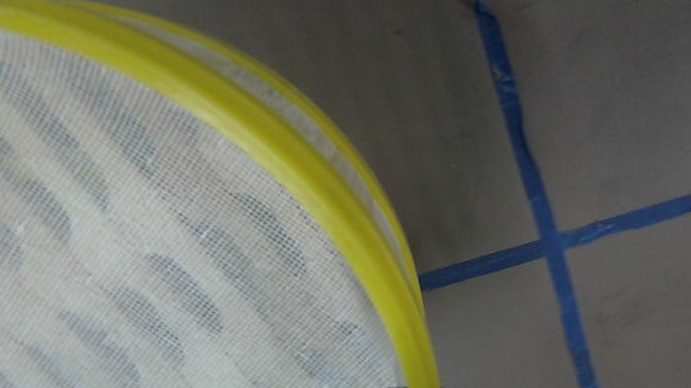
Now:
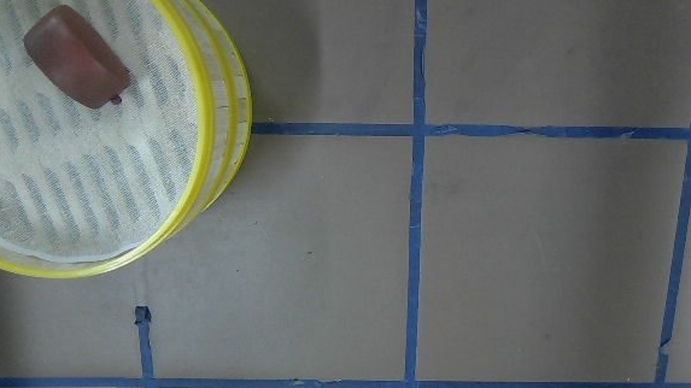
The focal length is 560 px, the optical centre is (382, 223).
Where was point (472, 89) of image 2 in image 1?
[618, 158]
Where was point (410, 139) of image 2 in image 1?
[542, 262]
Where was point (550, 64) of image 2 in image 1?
out of view
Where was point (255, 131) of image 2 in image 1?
hidden
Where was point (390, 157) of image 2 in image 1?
[518, 298]
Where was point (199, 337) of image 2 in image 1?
out of view
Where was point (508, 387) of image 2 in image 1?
out of view
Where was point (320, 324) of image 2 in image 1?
out of view
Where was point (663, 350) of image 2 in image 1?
out of view
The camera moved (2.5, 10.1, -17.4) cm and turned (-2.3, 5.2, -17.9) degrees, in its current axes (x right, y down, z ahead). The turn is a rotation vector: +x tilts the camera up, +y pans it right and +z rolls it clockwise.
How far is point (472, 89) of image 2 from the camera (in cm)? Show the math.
In image 1: (618, 158)
Lens distortion: small
Corrected for the turn = (618, 158) rotated by (2.3, -5.2, 17.9) degrees = (573, 204)
Parallax in y = 204 − 89 = 115 px
Pixels from centre = 204 − 223 = -19 px
Depth = (focal length × move down − pixels from centre × move ahead) ÷ parallax = (560 × 10.1 − (-19) × (-17.4)) ÷ 115 = (5656 − 330.6) ÷ 115 = 5325.4 ÷ 115 = 46.3 cm
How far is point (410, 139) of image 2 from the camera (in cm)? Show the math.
In image 1: (542, 262)
Lens distortion: small
Corrected for the turn = (542, 262) rotated by (2.3, -5.2, 17.9) degrees = (473, 278)
Parallax in y = 278 − 139 = 139 px
Pixels from centre = 278 − 223 = 55 px
Depth = (focal length × move down − pixels from centre × move ahead) ÷ parallax = (560 × 10.1 − 55 × (-17.4)) ÷ 139 = (5656 − (-957)) ÷ 139 = 6613 ÷ 139 = 47.6 cm
